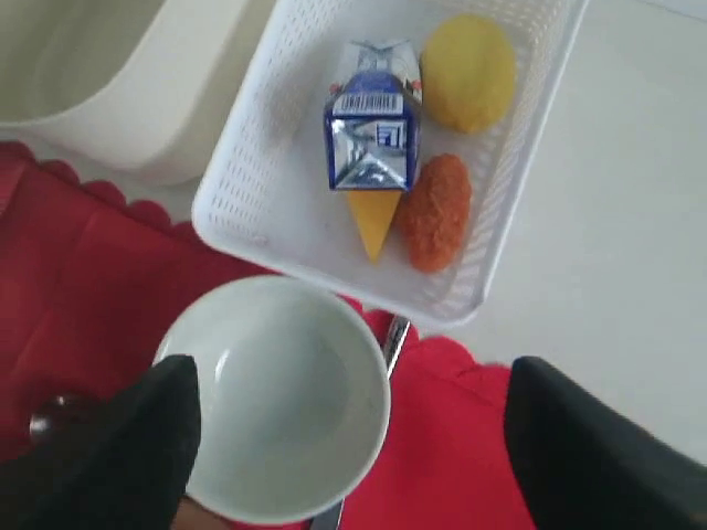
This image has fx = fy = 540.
With depth held fixed, what translation aligns the gripper with the carton at 372,133?
1. right 11 millimeters, down 31 millimeters
2. right 11 millimeters, up 31 millimeters
Answer: 2
What depth does the camera see the carton at 372,133 at?
1. 77 millimeters
2. 145 millimeters
3. 270 millimeters
Answer: 3
